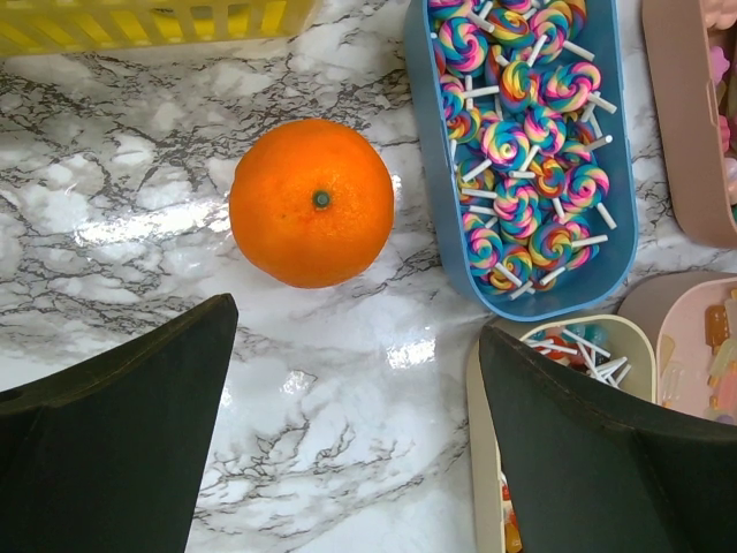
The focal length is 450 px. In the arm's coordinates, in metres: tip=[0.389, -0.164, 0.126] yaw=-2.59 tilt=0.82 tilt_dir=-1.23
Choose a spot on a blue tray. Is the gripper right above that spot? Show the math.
Blue tray: pixel (582, 287)
Going straight down, the gripper lands at: (319, 301)
Offset right in the picture ≈ 0.147 m
Offset up in the picture ≈ 0.006 m
Picture right, in the arm's axes = (cos(yaw), sin(yaw)) = (cos(-2.59), sin(-2.59)) = (-0.852, -0.524)
Picture up, in the arm's axes = (-sin(yaw), cos(yaw)) = (0.524, -0.852)
Move = offset right · picture right + offset up · picture up = 0.147 · (-0.852, -0.524) + 0.006 · (0.524, -0.852) = (-0.122, -0.082) m
Target = tip + move = (0.389, -0.164) + (-0.122, -0.082) = (0.267, -0.246) m
Distance to move = √((-0.122)² + (-0.082)²) = 0.147 m
Lined up (within 0.02 m)? 0.147 ≥ 0.02, so no
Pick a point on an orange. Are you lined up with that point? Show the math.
Orange: pixel (313, 192)
Going straight down, the gripper lands at: (319, 301)
Offset right in the picture ≈ -0.009 m
Offset up in the picture ≈ 0.051 m
Picture right, in the arm's axes = (cos(yaw), sin(yaw)) = (cos(-2.59), sin(-2.59)) = (-0.852, -0.524)
Picture up, in the arm's axes = (-sin(yaw), cos(yaw)) = (0.524, -0.852)
Move = offset right · picture right + offset up · picture up = -0.009 · (-0.852, -0.524) + 0.051 · (0.524, -0.852) = (0.034, -0.039) m
Target = tip + move = (0.389, -0.164) + (0.034, -0.039) = (0.423, -0.203) m
Distance to move = √(0.034² + (-0.039)²) = 0.052 m
Lined up (within 0.02 m)? 0.052 ≥ 0.02, so no
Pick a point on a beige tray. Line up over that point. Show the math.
Beige tray: pixel (628, 339)
Going straight down, the gripper lands at: (319, 301)
Offset right in the picture ≈ 0.174 m
Offset up in the picture ≈ -0.024 m
Picture right, in the arm's axes = (cos(yaw), sin(yaw)) = (cos(-2.59), sin(-2.59)) = (-0.852, -0.524)
Picture up, in the arm's axes = (-sin(yaw), cos(yaw)) = (0.524, -0.852)
Move = offset right · picture right + offset up · picture up = 0.174 · (-0.852, -0.524) + (-0.024) · (0.524, -0.852) = (-0.161, -0.071) m
Target = tip + move = (0.389, -0.164) + (-0.161, -0.071) = (0.228, -0.235) m
Distance to move = √((-0.161)² + (-0.071)²) = 0.176 m
Already lined up (within 0.02 m)? 0.176 ≥ 0.02, so no
